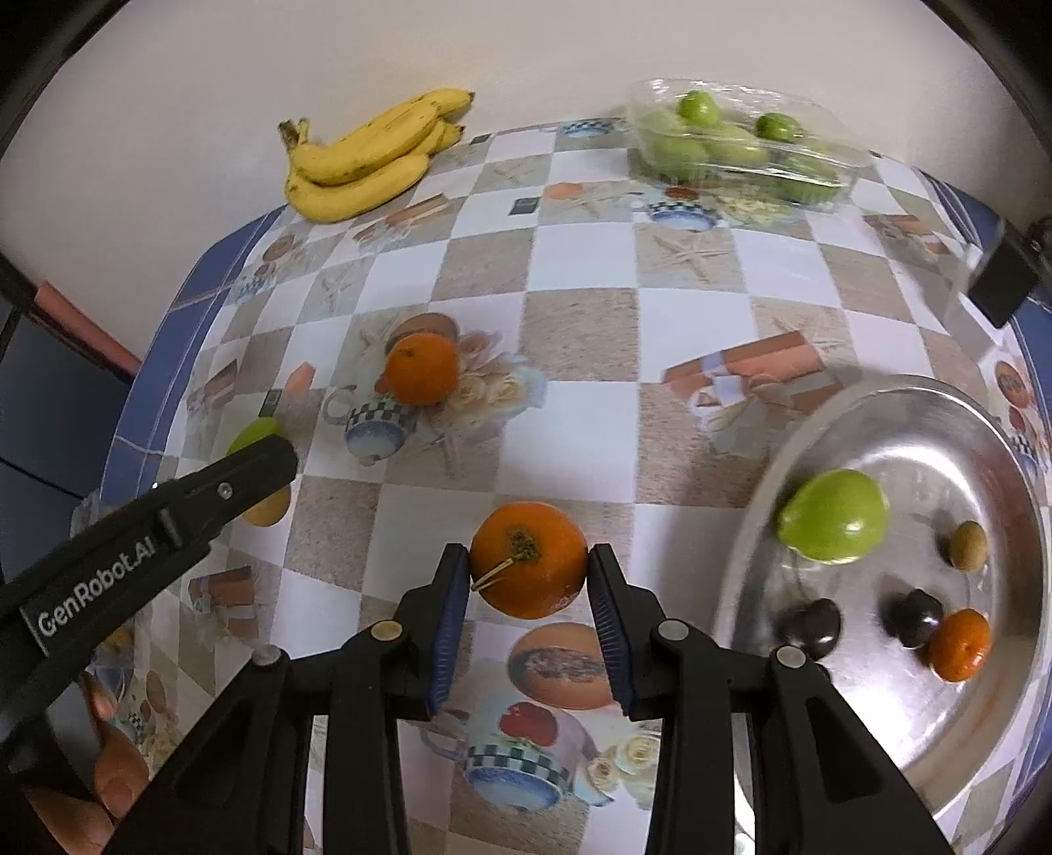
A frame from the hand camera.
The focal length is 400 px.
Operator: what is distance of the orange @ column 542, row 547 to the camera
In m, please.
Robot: roughly 0.107 m
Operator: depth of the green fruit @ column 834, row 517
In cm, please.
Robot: roughly 11.9 cm
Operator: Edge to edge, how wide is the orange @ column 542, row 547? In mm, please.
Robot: roughly 33 mm
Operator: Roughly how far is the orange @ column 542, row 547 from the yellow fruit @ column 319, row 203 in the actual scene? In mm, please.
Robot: roughly 401 mm
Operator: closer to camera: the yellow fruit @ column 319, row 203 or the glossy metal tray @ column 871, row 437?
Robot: the glossy metal tray
